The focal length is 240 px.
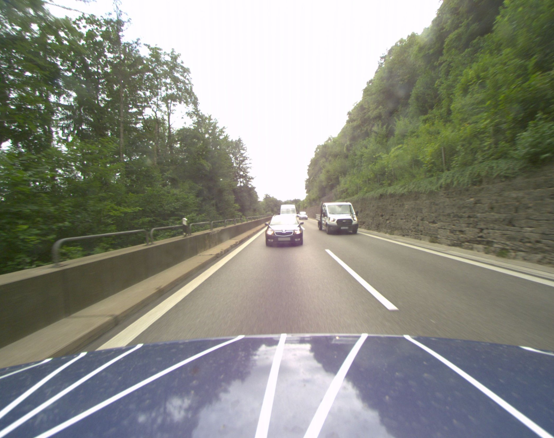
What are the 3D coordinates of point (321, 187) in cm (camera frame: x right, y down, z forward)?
(987, -709, 5248)

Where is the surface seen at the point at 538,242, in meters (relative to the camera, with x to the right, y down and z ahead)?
(6.46, 0.57, 5.72)

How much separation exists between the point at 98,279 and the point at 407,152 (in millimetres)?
17510

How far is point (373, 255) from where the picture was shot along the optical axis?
28.4ft

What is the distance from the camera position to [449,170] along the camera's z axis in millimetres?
10632

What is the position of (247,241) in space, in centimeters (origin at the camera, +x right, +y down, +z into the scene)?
(-176, 134, 1445)

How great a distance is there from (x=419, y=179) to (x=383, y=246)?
172 inches

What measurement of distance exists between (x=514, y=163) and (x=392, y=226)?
7.46m

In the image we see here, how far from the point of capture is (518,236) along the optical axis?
6268mm

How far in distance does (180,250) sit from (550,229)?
9.62 m

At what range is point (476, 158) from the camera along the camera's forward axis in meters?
8.85

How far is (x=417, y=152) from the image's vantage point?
12982 mm

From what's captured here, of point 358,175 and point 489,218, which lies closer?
point 489,218

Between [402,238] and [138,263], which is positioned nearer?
[138,263]

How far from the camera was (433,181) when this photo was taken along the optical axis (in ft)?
35.4

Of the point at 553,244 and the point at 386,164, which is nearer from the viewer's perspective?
the point at 553,244

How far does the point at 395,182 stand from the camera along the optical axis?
15.3 meters

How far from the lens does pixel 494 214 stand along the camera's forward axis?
23.7 feet

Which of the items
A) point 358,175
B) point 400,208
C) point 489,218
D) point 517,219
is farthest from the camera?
point 358,175

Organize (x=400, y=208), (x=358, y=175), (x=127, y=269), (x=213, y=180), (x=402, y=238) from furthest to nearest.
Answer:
(x=213, y=180), (x=358, y=175), (x=400, y=208), (x=402, y=238), (x=127, y=269)

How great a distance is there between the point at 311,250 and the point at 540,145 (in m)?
7.58

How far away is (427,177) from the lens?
1159 centimetres

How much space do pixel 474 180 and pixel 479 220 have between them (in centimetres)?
154
